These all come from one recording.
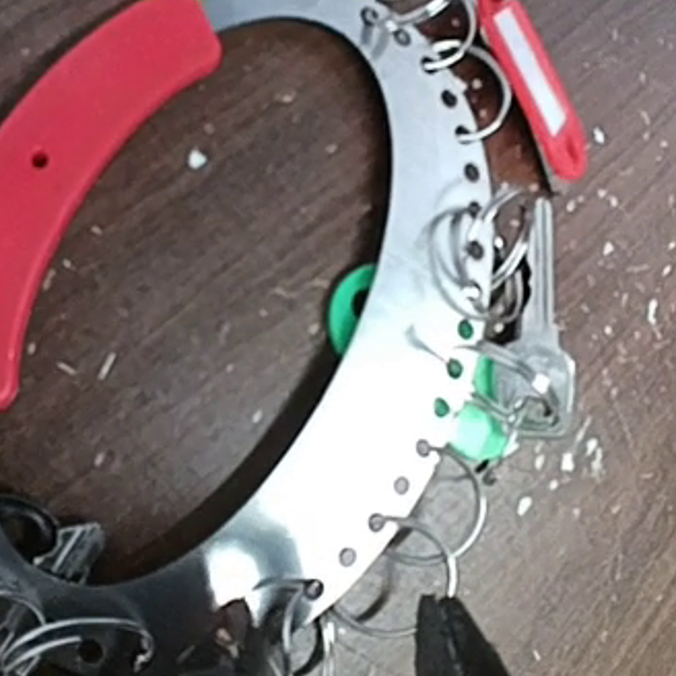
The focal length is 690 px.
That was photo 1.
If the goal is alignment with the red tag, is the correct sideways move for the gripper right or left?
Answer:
right
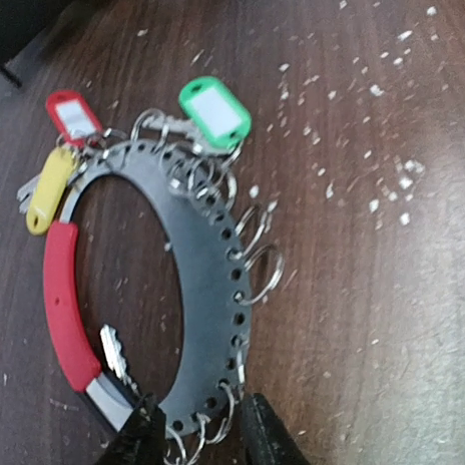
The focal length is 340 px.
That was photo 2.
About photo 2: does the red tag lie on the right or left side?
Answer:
left
